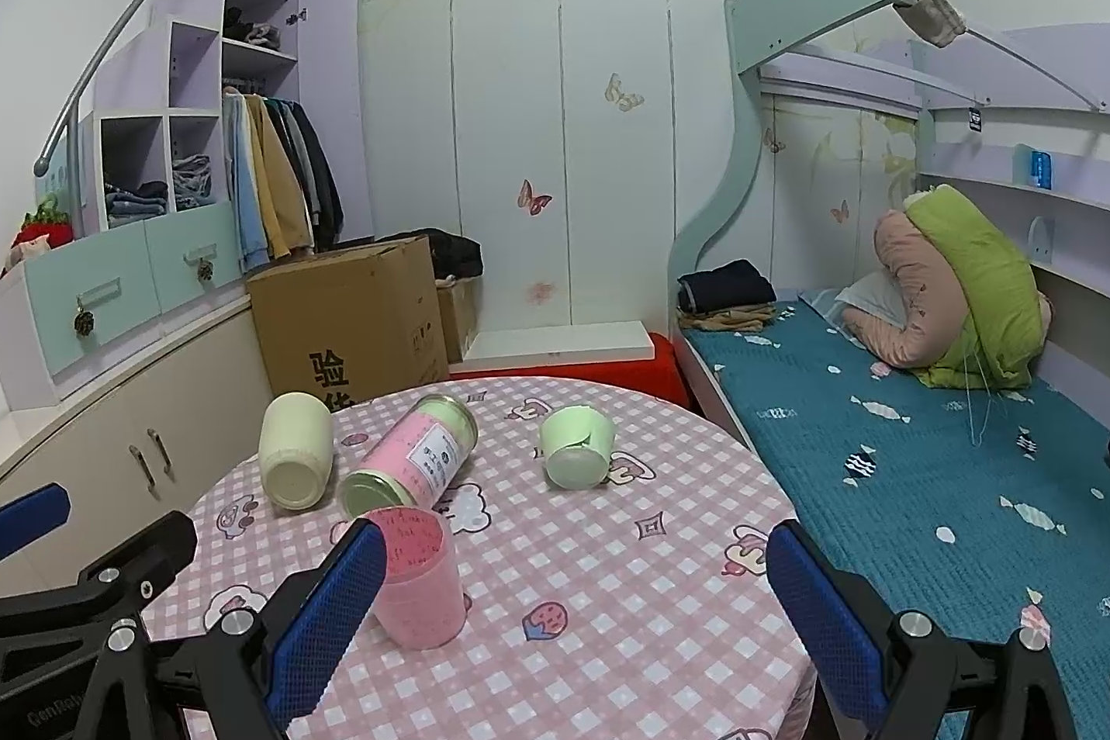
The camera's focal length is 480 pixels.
Dragging a cursor across the photo from the left edge to the right edge, which would it pass first, the pink-labelled jar at pixel [409, 455] or the small green cup at pixel [577, 446]? The pink-labelled jar
Which direction of camera yaw, right or left, would take the teal cover at pixel [922, 444] farther from the middle of the image? Left
